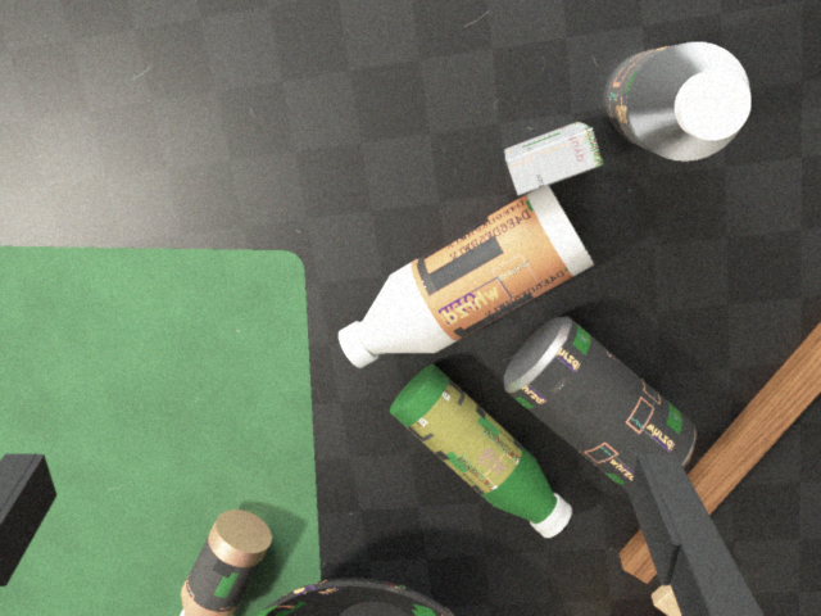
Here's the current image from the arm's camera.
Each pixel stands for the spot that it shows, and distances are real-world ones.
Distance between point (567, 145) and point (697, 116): 9.7 cm
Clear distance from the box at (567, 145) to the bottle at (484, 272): 0.5 cm
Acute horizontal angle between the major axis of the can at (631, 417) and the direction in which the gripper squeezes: 39°
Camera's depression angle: 72°
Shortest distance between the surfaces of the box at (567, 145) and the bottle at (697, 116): 1.7 cm
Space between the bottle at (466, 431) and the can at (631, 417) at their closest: 2.8 cm
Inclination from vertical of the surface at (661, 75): 28°
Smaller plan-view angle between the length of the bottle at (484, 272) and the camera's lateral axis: 32°
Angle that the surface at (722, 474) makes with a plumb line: 90°
